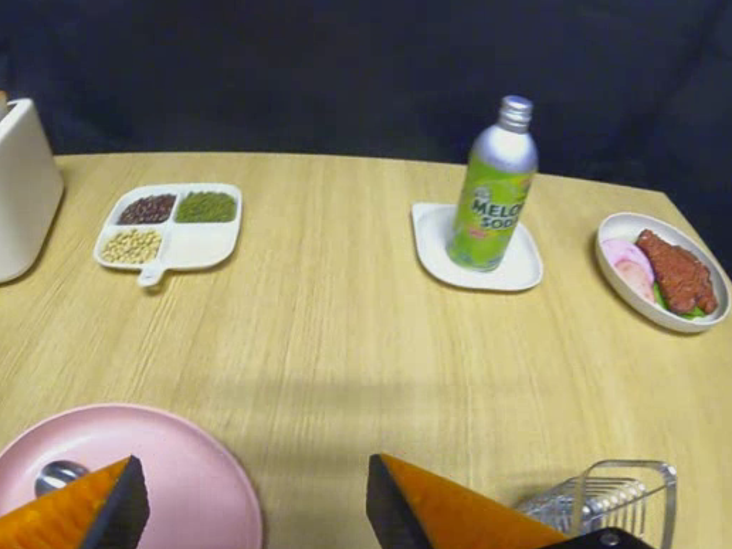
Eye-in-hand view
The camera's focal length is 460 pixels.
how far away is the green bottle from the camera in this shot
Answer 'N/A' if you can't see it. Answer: Close to 0.415 metres.
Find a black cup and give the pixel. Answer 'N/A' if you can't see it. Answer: N/A
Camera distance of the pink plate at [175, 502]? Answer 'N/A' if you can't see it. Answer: I'd say 0.266 metres.
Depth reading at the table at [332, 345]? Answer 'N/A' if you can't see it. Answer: Around 0.410 metres.
